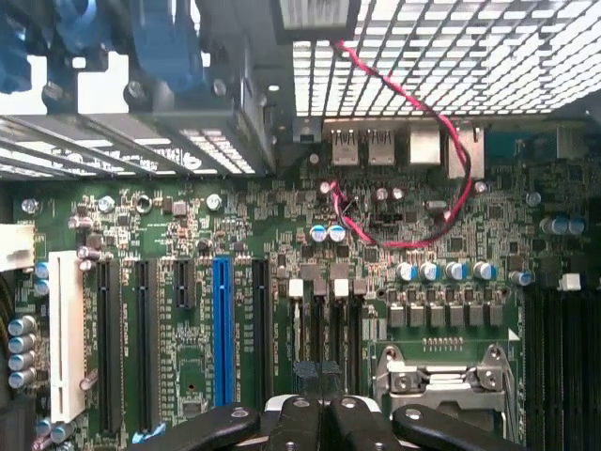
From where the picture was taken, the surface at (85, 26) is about 80 millimeters away.
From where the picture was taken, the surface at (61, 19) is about 80 millimeters away.
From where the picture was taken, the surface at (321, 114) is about 161 millimeters away.
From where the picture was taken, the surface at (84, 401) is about 200 millimeters away.
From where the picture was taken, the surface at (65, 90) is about 91 millimeters away.
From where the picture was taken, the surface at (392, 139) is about 183 millimeters away.
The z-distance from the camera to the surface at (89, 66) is 90 millimeters.
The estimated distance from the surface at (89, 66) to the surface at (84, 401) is 186 millimeters.
